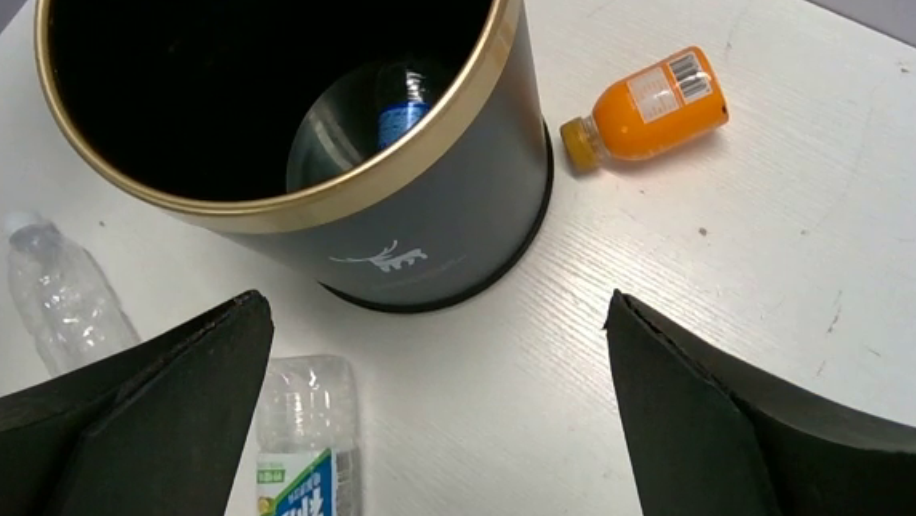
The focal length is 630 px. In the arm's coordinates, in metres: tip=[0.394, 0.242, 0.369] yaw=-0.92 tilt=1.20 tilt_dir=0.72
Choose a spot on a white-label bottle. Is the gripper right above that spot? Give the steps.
White-label bottle: at (305, 491)
Going straight down, the gripper lands at: (533, 393)
Offset right in the image ≈ -0.153 m
Offset up in the image ≈ -0.068 m
Image right, in the arm's axes = (cos(yaw), sin(yaw)) = (cos(-0.92), sin(-0.92)) = (0.606, -0.796)
Image up, in the arm's axes = (-sin(yaw), cos(yaw)) = (0.796, 0.606)
Move = offset right × image right + offset up × image up = -0.153 × (0.606, -0.796) + (-0.068) × (0.796, 0.606) = (-0.147, 0.081) m
Target = tip + move = (0.394, 0.242) + (-0.147, 0.081) = (0.247, 0.323) m
Distance to move = √((-0.147)² + 0.081²) = 0.168 m
Lined up (within 0.02 m)? 0.168 ≥ 0.02, so no
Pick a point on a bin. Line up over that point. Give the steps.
Bin: at (433, 226)
Going straight down, the gripper lands at: (533, 393)
Offset right in the image ≈ -0.038 m
Offset up in the image ≈ 0.073 m
Image right, in the arm's axes = (cos(yaw), sin(yaw)) = (cos(-0.92), sin(-0.92)) = (0.606, -0.796)
Image up, in the arm's axes = (-sin(yaw), cos(yaw)) = (0.796, 0.606)
Move = offset right × image right + offset up × image up = -0.038 × (0.606, -0.796) + 0.073 × (0.796, 0.606) = (0.035, 0.074) m
Target = tip + move = (0.394, 0.242) + (0.035, 0.074) = (0.429, 0.316) m
Distance to move = √(0.035² + 0.074²) = 0.082 m
Lined up already (within 0.02 m)? 0.082 ≥ 0.02, so no
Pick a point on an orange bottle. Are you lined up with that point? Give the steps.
Orange bottle: at (657, 106)
Going straight down, the gripper lands at: (533, 393)
Offset right in the image ≈ 0.097 m
Offset up in the image ≈ 0.197 m
Image right, in the arm's axes = (cos(yaw), sin(yaw)) = (cos(-0.92), sin(-0.92)) = (0.606, -0.796)
Image up, in the arm's axes = (-sin(yaw), cos(yaw)) = (0.796, 0.606)
Move = offset right × image right + offset up × image up = 0.097 × (0.606, -0.796) + 0.197 × (0.796, 0.606) = (0.216, 0.042) m
Target = tip + move = (0.394, 0.242) + (0.216, 0.042) = (0.610, 0.284) m
Distance to move = √(0.216² + 0.042²) = 0.220 m
Lined up (within 0.02 m)? 0.220 ≥ 0.02, so no
